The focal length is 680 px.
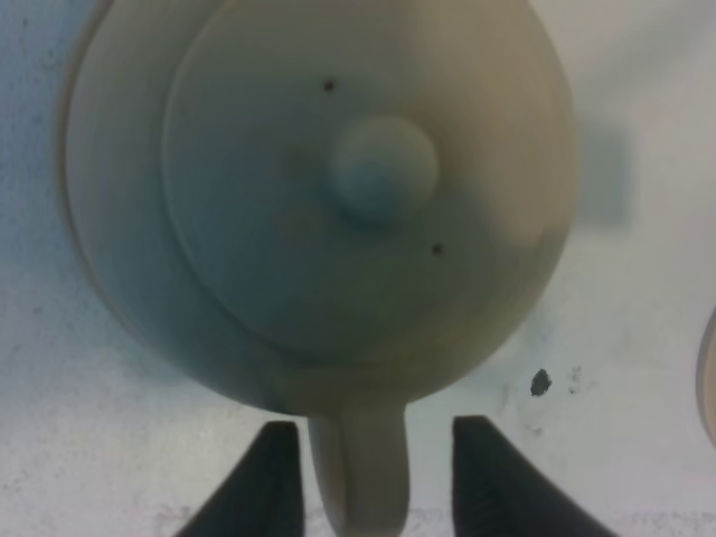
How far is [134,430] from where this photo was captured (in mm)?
162

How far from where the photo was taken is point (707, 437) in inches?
7.63

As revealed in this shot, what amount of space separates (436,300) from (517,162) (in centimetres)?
2.4

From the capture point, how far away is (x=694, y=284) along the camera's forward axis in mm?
186

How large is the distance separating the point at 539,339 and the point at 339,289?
0.098 meters

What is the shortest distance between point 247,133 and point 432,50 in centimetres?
2.9

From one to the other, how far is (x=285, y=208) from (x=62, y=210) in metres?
0.078

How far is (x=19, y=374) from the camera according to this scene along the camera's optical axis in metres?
0.155

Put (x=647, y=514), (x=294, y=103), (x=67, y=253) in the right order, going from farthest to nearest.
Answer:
(x=647, y=514) > (x=67, y=253) > (x=294, y=103)

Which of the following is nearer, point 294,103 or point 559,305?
point 294,103

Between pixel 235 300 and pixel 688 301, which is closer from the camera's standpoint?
pixel 235 300

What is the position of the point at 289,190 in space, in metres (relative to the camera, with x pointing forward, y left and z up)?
(0.095, 0.009, 0.010)

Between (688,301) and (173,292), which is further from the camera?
(688,301)

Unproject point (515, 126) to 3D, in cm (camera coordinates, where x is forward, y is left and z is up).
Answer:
(10.3, -2.4, 2.1)

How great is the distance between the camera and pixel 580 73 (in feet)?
0.562

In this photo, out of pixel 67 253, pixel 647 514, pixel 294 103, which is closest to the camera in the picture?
pixel 294 103

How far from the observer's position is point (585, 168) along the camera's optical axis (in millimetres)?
175

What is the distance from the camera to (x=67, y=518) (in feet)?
0.530

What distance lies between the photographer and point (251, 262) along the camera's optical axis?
0.318 feet

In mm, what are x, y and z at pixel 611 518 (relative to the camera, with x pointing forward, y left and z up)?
(192, -71, -71)

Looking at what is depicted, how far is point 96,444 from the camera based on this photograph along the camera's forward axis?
0.526ft

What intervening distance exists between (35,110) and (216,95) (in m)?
0.073

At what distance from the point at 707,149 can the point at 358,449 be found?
0.428 feet
